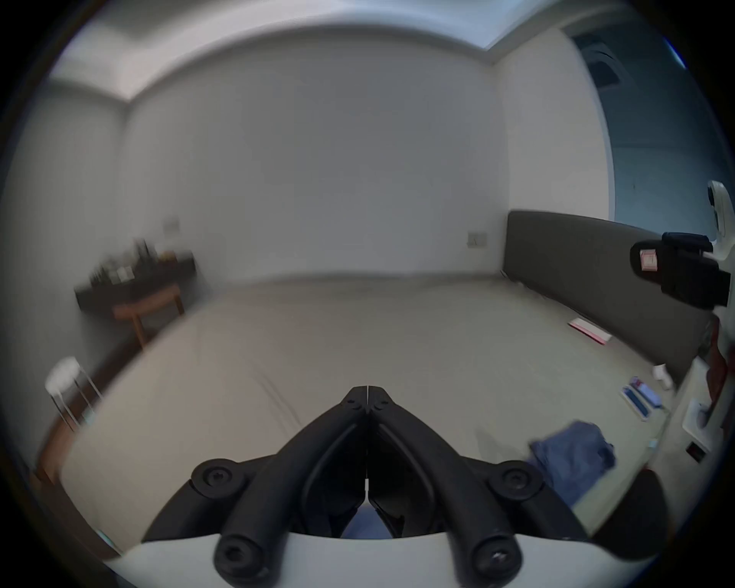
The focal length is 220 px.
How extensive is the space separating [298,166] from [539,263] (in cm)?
158.8

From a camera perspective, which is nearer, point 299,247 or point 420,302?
point 420,302

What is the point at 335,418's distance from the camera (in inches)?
3.08

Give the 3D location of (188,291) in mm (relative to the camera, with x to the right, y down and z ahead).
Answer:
(-1332, -28, 1259)

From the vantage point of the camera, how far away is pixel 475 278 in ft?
4.35

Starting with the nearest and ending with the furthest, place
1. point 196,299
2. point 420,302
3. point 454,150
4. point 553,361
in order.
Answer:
point 553,361, point 420,302, point 454,150, point 196,299

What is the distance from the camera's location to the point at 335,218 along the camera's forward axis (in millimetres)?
1247

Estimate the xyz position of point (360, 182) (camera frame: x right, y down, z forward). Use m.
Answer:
(-0.046, -0.673, 1.186)

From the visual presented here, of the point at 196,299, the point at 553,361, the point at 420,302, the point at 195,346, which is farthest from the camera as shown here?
the point at 196,299

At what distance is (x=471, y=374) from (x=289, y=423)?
1.488ft

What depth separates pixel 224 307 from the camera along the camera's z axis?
89.8cm

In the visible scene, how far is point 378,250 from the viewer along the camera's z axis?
4.424 ft

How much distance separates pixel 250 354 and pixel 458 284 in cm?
109.7

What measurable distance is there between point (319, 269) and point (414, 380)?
3.324 ft

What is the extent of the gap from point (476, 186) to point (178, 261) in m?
2.04

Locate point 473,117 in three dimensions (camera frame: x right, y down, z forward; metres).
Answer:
(0.746, -1.254, 1.079)

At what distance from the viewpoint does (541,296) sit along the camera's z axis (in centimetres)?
101.4

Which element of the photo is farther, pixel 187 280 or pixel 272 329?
pixel 187 280

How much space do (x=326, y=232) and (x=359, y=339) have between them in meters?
0.81

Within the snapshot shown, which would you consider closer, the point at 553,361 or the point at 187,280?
the point at 553,361

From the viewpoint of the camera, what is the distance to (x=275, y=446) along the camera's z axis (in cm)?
31.5

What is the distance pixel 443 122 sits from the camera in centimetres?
108.9

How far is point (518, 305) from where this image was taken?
907 millimetres
